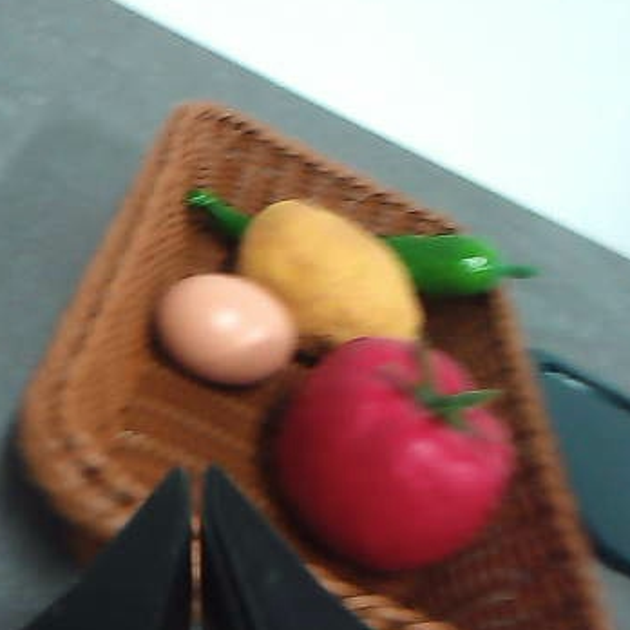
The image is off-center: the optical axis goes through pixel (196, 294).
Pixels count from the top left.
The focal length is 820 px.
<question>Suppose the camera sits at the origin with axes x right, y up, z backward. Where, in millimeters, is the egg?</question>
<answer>(11, -14, -325)</answer>
